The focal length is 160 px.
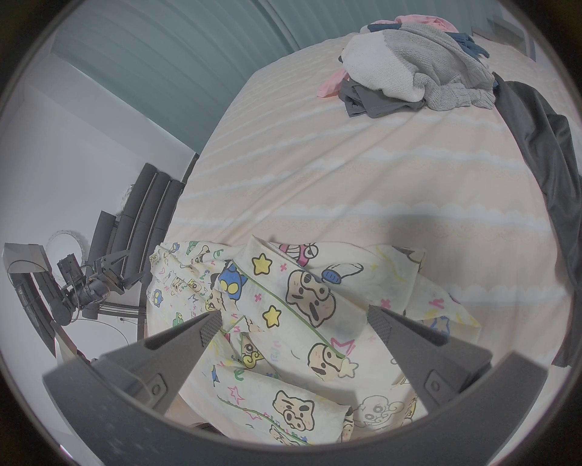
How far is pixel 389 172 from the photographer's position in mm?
153

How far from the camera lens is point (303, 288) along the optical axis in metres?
0.14

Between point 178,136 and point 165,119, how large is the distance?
27.9cm

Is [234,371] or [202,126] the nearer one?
[234,371]

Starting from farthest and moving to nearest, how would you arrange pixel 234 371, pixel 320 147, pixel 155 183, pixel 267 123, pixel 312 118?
pixel 155 183, pixel 267 123, pixel 312 118, pixel 320 147, pixel 234 371

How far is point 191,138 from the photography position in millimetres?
1515

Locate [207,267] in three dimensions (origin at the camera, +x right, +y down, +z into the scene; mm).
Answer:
(-134, 55, 234)

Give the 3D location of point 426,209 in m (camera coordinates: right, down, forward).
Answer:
(0.133, -0.023, 0.124)

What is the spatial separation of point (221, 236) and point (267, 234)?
0.10 metres

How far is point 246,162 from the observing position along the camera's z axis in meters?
0.30

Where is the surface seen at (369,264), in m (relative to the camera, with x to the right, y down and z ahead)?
(0.073, 0.028, 0.135)

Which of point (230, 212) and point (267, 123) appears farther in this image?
point (267, 123)

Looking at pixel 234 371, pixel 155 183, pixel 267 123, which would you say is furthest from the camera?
pixel 155 183

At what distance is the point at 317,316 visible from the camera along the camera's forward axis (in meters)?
0.12

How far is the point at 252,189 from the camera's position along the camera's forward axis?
25.7 centimetres

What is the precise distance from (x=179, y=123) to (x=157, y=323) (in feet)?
6.41

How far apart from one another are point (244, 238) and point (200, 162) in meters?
0.44

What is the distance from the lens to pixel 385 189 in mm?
151

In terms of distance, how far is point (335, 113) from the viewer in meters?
0.23

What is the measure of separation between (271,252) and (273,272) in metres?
0.02

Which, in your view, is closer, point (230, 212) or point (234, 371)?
point (234, 371)

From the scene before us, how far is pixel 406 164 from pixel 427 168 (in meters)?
0.03

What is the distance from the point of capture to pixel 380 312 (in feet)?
0.26
